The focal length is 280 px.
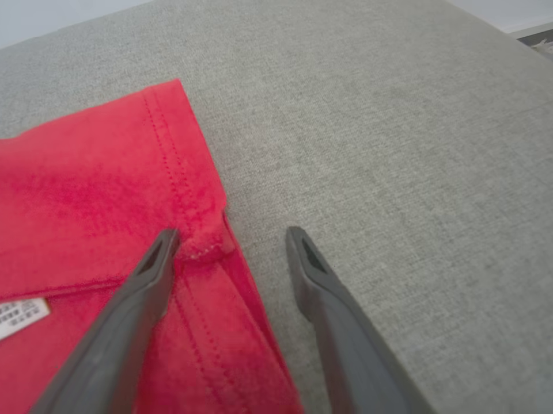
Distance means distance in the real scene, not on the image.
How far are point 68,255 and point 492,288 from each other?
14.1cm

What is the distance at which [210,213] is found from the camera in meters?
0.100

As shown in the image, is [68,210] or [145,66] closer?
[68,210]

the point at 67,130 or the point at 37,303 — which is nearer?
the point at 37,303

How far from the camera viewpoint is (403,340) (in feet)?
0.280

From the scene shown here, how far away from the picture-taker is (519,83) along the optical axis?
0.156 meters

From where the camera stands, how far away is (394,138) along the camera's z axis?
0.130m

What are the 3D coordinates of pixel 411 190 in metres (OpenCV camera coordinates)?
(0.051, -0.006, 0.115)

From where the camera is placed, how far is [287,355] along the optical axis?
0.082 meters

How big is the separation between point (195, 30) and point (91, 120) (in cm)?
11.3

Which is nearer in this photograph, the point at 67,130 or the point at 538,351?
the point at 538,351

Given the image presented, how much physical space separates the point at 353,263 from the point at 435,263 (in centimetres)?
2.7

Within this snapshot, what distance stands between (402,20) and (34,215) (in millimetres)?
231

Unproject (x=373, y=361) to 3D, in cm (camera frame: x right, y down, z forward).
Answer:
(2.1, 3.4, 6.1)

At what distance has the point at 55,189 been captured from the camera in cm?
10.1

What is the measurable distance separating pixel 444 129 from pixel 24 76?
25.5cm

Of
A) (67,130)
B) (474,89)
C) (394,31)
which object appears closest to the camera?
(67,130)

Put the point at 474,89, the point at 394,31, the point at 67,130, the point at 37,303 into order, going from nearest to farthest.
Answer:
the point at 37,303, the point at 67,130, the point at 474,89, the point at 394,31

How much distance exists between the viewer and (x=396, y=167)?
4.77 inches

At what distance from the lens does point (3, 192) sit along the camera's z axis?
0.097m

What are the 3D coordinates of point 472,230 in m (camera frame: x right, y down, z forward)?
(0.068, 0.009, 0.106)

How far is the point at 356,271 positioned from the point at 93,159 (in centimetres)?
11.0

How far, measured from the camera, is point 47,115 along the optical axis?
147 millimetres
